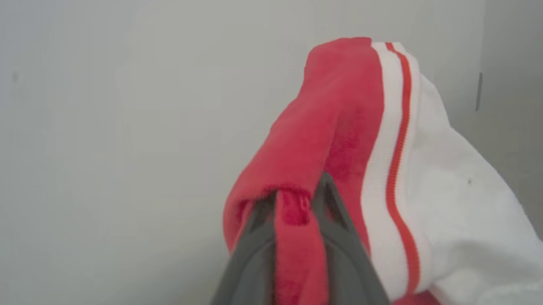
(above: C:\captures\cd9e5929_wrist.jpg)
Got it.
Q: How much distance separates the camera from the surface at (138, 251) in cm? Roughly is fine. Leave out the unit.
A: 57
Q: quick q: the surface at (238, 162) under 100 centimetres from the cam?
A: Yes
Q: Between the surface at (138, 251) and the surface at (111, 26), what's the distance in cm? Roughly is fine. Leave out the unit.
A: 36
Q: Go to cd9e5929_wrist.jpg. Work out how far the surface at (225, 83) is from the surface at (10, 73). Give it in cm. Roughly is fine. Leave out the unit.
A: 24
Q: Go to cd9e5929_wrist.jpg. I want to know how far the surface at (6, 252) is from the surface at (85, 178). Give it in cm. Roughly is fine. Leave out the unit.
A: 16
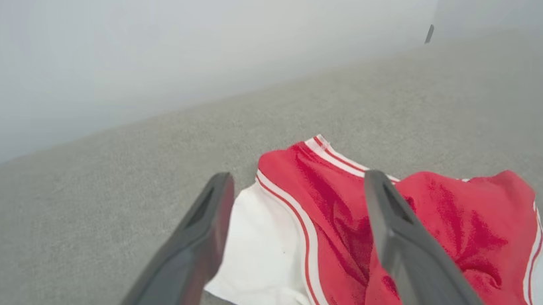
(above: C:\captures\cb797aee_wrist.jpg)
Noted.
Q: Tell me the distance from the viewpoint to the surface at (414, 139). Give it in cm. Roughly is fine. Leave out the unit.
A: 37
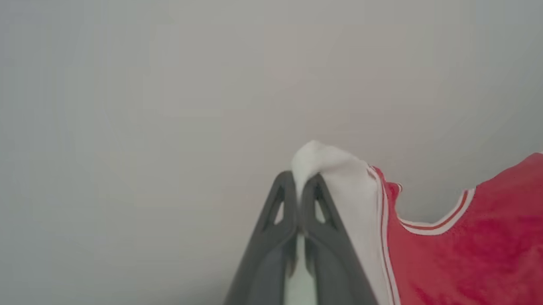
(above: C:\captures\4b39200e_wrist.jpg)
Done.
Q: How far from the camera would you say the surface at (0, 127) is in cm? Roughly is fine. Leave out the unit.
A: 27
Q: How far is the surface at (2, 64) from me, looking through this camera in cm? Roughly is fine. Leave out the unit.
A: 25
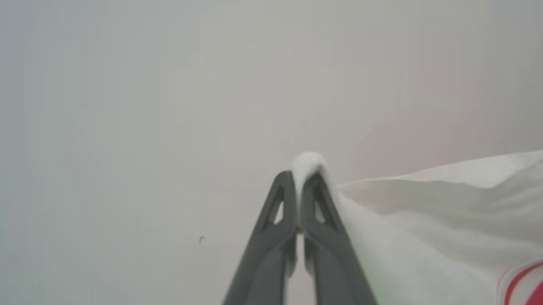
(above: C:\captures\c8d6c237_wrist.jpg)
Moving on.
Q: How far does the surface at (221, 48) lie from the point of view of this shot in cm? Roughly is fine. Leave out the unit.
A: 29
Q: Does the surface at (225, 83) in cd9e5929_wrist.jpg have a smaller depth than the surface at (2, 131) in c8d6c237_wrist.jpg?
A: No
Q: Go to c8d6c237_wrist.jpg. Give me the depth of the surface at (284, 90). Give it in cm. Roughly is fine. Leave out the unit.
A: 30
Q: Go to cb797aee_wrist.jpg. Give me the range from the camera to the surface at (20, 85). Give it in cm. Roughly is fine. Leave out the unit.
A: 44
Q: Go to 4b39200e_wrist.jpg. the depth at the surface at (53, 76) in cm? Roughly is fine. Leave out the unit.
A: 26
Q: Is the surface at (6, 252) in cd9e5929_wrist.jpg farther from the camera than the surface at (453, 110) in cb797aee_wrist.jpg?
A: Yes
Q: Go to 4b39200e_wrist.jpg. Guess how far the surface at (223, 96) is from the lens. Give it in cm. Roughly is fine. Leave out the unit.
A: 30
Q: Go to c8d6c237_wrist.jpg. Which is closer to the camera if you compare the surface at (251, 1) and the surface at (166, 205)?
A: surface at (251, 1)
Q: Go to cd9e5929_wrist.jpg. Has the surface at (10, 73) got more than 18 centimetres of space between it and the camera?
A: Yes
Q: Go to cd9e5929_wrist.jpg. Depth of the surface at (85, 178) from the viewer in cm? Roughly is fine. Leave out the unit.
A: 47
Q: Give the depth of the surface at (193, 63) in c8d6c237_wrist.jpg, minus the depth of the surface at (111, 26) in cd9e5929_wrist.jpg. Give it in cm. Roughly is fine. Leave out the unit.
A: -9
